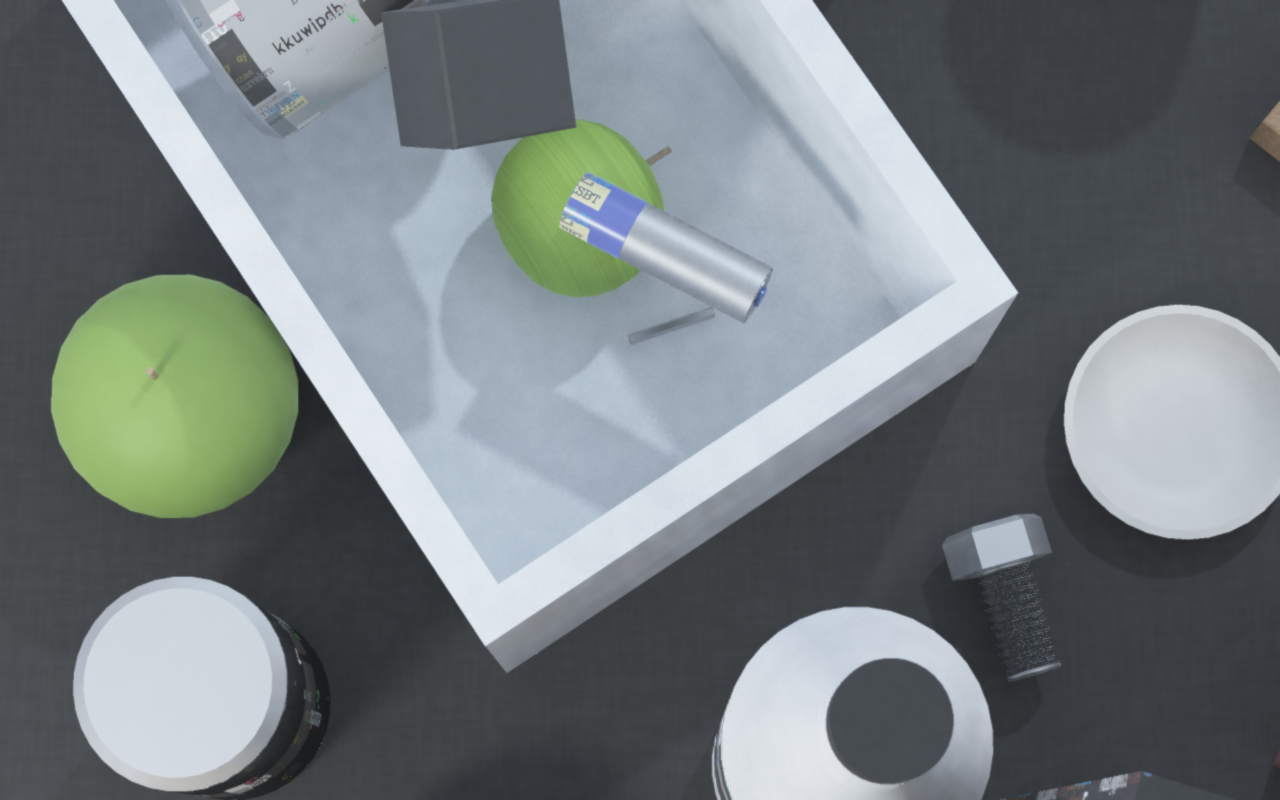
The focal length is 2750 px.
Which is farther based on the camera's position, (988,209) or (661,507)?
(988,209)

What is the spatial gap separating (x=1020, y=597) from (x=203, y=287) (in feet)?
0.978

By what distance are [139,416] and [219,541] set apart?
8.4cm

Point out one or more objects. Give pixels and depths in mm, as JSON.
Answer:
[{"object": "bolt", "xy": [1006, 585], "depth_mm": 948}, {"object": "battery", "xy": [666, 247], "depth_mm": 903}]

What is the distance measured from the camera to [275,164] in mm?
994

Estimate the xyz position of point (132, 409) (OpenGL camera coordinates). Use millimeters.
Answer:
(-167, -3, -905)

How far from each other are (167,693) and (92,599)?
0.452ft

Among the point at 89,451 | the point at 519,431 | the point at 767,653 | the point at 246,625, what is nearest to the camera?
the point at 767,653

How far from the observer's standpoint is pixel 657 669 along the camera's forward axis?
3.167 feet

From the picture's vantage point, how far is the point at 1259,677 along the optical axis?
3.160 ft

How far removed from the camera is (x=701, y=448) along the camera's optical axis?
975mm

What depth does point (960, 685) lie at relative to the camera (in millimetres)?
762

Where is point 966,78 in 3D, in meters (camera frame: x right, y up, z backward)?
(0.119, 0.117, -1.000)

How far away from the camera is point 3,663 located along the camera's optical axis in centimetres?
96.7

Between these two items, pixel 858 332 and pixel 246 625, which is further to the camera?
pixel 858 332

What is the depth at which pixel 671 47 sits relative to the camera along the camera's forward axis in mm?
1000

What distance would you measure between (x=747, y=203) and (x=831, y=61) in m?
0.121

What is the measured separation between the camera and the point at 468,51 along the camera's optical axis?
86.6 cm
